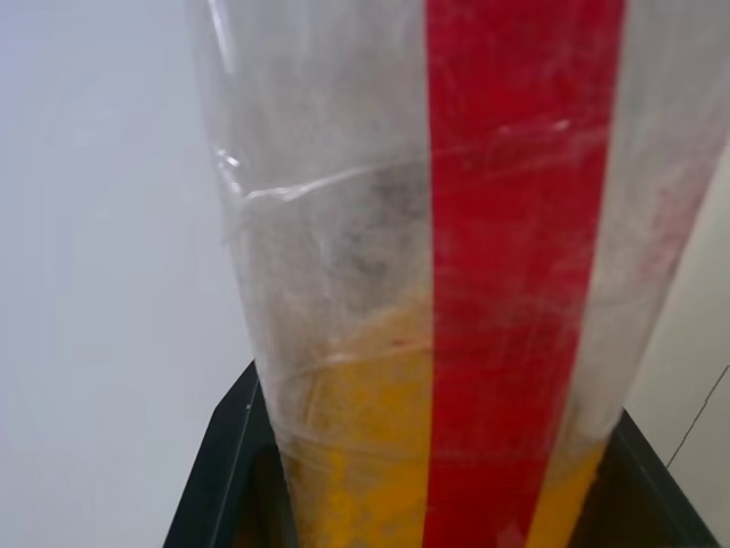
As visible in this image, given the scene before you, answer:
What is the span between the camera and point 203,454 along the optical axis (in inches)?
2.51

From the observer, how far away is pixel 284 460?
67mm

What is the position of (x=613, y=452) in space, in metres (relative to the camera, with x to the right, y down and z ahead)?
(0.038, 0.027, 0.069)

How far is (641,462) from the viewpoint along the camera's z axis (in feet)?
0.220

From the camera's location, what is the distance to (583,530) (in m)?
0.071

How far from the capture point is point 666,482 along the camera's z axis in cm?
6.6

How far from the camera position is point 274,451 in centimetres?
6.4

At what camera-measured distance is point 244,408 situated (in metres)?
0.068

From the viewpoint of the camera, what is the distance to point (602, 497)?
69 millimetres

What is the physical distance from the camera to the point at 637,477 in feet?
0.215

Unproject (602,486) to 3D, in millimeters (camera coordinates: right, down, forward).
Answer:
(37, 32, 69)

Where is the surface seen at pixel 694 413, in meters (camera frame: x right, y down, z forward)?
(0.146, 0.061, 0.198)
